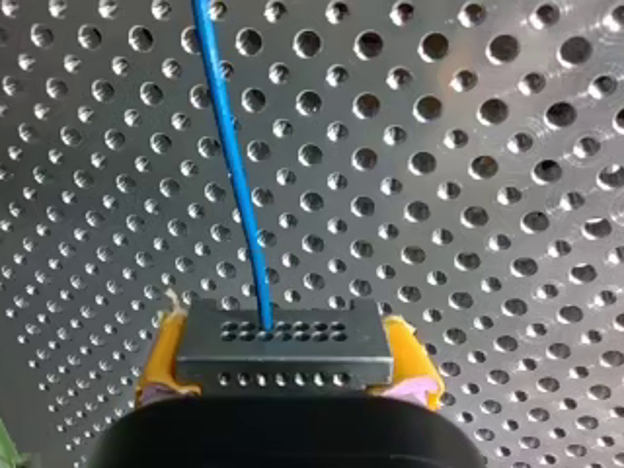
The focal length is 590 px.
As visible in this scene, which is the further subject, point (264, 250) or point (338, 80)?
point (264, 250)

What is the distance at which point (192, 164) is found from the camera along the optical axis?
23.6cm

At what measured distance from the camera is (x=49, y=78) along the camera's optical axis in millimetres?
223

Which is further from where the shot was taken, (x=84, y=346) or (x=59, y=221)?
(x=84, y=346)

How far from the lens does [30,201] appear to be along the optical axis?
26.3 centimetres

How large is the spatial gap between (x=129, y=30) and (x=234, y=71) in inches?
1.57

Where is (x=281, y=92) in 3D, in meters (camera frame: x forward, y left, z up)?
(0.207, 0.011, 0.049)

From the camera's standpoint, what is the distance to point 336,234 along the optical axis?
23.6 centimetres

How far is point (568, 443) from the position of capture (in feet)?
0.899

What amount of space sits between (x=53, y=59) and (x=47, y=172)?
5.5cm

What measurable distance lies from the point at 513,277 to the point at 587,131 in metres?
0.062

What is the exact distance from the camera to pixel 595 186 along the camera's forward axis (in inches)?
7.97

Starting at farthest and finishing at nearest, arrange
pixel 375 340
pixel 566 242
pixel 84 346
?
pixel 84 346 → pixel 566 242 → pixel 375 340

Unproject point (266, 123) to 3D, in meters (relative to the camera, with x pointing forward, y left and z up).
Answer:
(0.215, 0.017, 0.040)

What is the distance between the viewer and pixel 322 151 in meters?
0.216

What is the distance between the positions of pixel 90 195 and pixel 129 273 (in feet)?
0.148

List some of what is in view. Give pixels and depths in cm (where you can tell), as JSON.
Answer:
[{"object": "black connector", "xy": [283, 344], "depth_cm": 10.8}, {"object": "blue cable", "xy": [236, 147]}]

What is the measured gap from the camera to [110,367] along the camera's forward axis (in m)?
0.326
